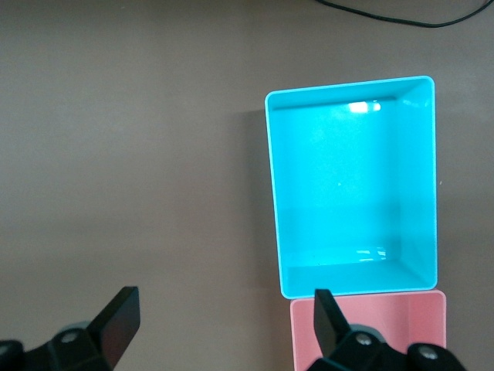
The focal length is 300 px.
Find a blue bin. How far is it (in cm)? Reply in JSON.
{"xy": [352, 146], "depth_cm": 53.7}
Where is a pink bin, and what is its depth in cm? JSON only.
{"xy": [407, 318], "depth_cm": 56.7}
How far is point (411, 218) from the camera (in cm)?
50.6
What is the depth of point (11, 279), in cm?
60.1
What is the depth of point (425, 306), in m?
0.51
